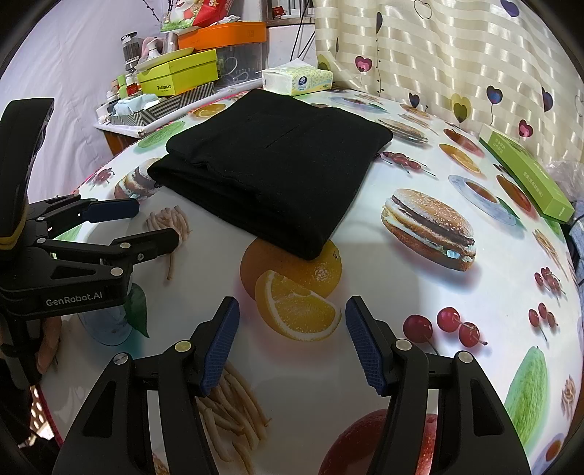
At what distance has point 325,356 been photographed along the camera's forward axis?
0.109m

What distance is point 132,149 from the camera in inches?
11.03

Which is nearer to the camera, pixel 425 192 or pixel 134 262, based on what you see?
pixel 134 262

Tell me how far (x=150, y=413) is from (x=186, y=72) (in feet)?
2.111

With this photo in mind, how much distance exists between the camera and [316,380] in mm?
101

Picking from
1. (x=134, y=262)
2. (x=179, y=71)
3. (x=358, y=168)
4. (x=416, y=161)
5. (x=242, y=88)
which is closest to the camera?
(x=134, y=262)

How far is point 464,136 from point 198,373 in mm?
548

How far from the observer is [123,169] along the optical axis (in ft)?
0.795

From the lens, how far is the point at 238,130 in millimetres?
203

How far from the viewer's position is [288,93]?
38.8 cm

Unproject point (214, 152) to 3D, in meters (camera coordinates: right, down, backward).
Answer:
(-0.066, -0.081, -0.177)

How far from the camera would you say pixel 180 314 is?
123mm

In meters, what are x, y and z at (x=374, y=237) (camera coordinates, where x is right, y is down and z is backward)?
(0.062, -0.006, -0.157)

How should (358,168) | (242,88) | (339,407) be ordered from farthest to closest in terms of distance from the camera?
1. (242,88)
2. (358,168)
3. (339,407)

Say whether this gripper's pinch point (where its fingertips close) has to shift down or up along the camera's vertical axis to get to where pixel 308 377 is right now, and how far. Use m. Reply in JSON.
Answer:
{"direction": "down", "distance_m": 0.032}

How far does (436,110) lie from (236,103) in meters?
0.481

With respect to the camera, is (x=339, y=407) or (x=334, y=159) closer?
(x=339, y=407)

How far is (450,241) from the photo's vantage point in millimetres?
154

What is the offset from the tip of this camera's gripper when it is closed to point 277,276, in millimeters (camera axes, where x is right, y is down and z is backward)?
(-9, -17, -11)

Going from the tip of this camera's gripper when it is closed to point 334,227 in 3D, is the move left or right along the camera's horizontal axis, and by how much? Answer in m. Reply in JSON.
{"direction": "right", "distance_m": 0.027}

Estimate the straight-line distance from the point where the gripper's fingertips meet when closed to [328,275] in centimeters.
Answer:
3.0

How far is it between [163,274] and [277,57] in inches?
29.82

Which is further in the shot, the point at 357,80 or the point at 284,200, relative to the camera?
the point at 357,80

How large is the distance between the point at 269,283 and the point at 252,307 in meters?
0.019

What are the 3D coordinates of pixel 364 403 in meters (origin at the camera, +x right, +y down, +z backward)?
(0.038, 0.082, -0.091)

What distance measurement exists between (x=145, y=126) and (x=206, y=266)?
0.456 meters

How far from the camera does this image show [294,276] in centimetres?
13.9
